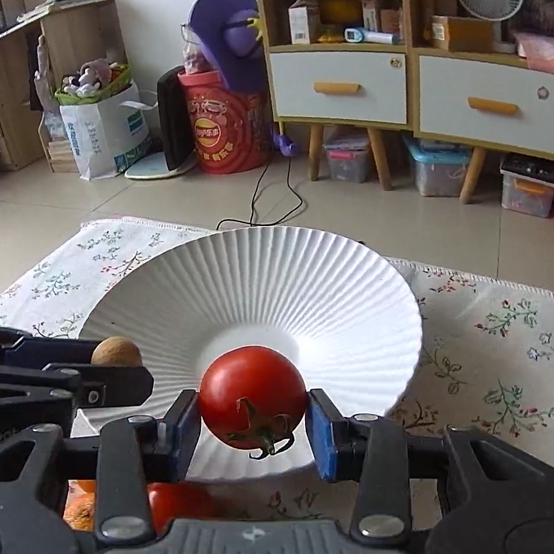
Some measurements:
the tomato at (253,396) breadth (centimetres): 3
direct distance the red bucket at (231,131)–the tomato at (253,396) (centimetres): 127
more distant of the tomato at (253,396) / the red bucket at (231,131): red bucket
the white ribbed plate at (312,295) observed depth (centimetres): 29
